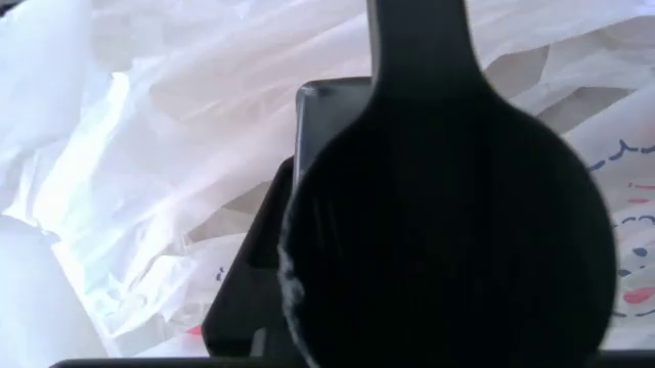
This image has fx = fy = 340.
[INFO] point x=564, y=77 camera distance: 0.182 m
[INFO] viewer distance to point x=600, y=80: 0.174 m
[INFO] sensor-to-point x=230, y=184 distance: 0.184 m
[INFO] distance camera to point x=346, y=46: 0.170 m
